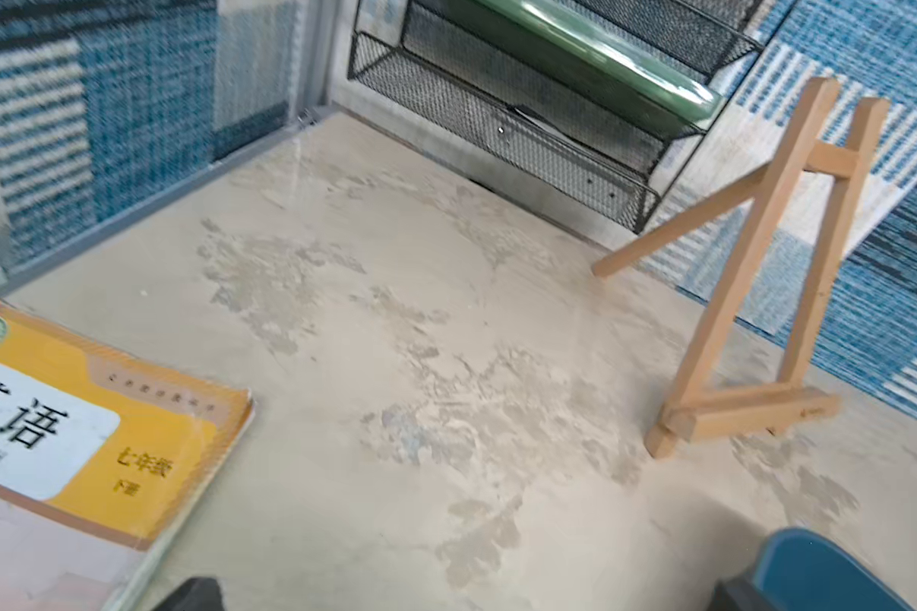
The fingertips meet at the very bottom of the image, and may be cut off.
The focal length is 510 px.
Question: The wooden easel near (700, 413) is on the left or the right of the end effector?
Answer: For the wooden easel near (700, 413), it's right.

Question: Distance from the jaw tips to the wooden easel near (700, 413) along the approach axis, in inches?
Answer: 9.0 in along the approach axis.

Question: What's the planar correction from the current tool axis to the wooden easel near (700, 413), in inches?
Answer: Move the gripper 6.4 in right and 5.3 in down.

